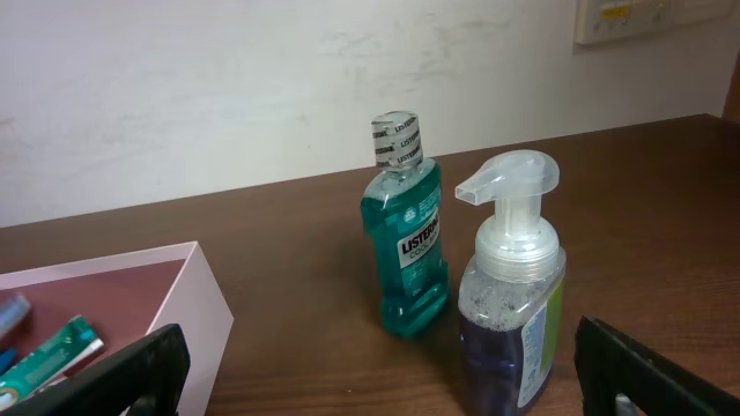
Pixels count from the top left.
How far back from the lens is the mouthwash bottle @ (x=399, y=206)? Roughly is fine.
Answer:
0.25 m
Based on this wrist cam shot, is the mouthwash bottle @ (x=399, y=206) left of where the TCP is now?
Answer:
No
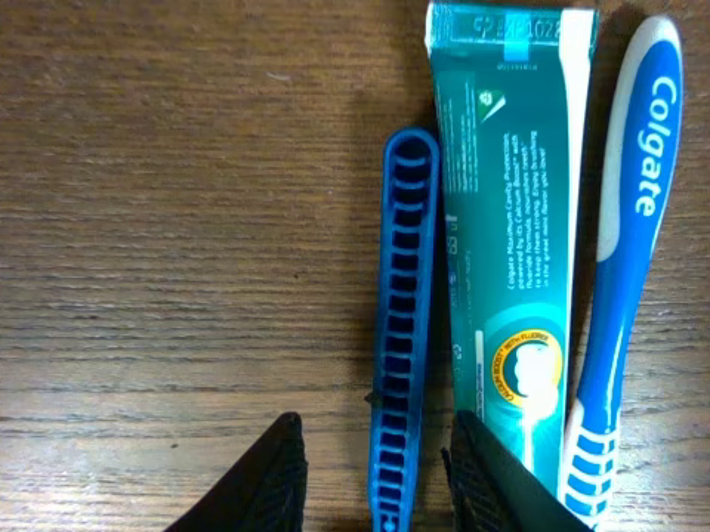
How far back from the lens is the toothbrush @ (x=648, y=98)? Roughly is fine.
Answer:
0.09 m
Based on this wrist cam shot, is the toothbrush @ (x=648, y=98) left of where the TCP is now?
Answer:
No
